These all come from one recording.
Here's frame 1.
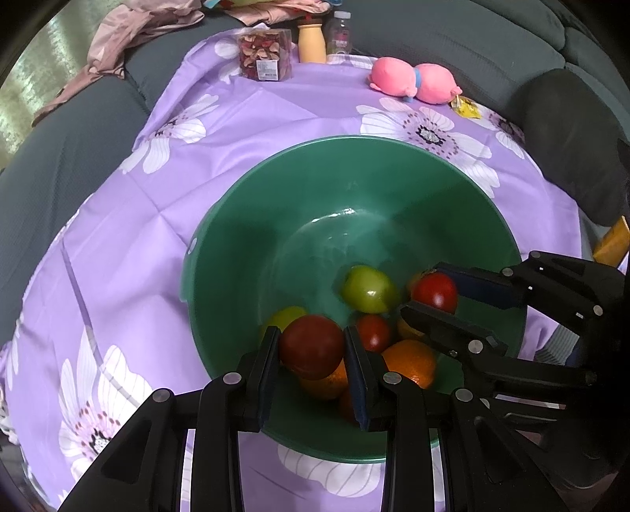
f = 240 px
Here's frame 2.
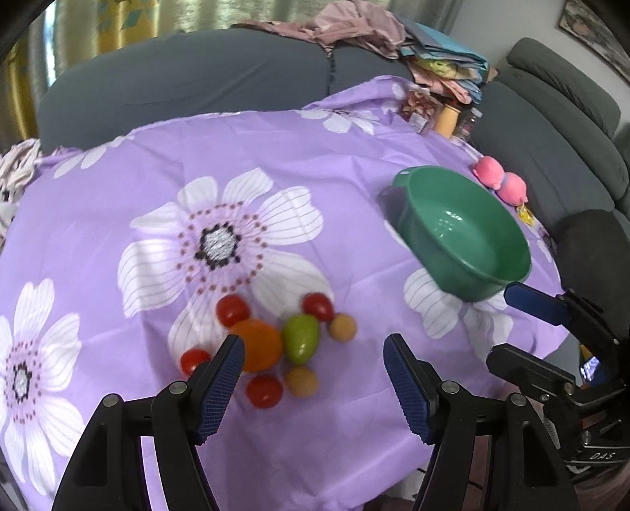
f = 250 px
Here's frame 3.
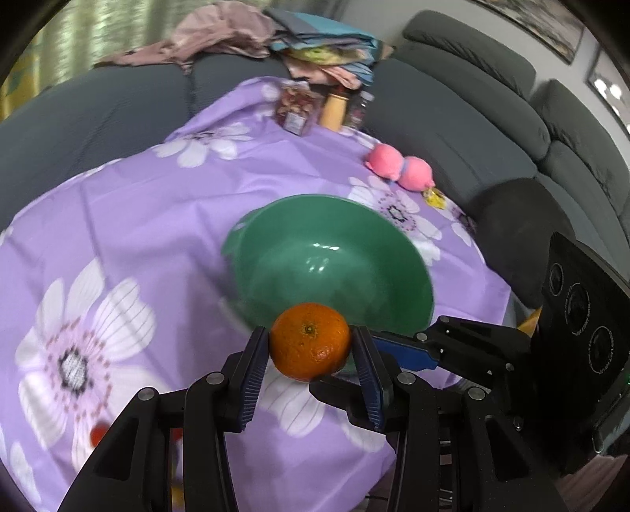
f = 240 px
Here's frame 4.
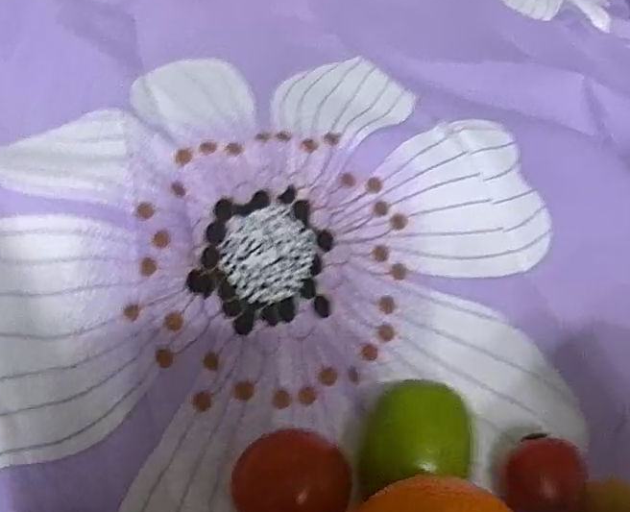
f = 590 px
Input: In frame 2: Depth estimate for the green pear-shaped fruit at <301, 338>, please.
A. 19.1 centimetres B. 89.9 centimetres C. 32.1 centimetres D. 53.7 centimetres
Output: A. 19.1 centimetres
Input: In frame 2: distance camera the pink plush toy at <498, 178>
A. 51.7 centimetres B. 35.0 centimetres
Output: A. 51.7 centimetres
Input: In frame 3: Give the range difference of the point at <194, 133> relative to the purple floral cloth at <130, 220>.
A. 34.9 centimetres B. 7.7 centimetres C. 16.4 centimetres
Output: C. 16.4 centimetres
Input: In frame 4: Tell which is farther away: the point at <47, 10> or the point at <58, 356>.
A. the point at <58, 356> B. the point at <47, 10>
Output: B. the point at <47, 10>
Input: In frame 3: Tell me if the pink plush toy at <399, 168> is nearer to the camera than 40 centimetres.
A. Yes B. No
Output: B. No
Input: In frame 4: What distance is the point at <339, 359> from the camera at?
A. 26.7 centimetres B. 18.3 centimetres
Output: B. 18.3 centimetres
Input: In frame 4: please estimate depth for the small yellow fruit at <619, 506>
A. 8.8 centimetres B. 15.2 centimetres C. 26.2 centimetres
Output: B. 15.2 centimetres
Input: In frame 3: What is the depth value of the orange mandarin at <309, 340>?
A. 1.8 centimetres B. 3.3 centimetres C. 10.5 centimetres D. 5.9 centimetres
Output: C. 10.5 centimetres
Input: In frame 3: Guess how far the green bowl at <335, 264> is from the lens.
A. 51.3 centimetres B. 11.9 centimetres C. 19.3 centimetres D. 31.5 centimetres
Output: D. 31.5 centimetres
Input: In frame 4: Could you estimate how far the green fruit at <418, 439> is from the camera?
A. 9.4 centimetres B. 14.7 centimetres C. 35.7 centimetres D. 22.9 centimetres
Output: B. 14.7 centimetres
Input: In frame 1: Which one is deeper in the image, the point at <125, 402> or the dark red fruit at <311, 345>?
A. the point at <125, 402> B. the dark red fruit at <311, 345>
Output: A. the point at <125, 402>
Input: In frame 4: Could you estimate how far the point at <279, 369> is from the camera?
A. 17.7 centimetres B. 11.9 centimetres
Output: A. 17.7 centimetres
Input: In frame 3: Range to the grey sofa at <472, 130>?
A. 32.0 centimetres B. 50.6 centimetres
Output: B. 50.6 centimetres
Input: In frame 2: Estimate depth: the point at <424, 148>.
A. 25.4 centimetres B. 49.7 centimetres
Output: B. 49.7 centimetres
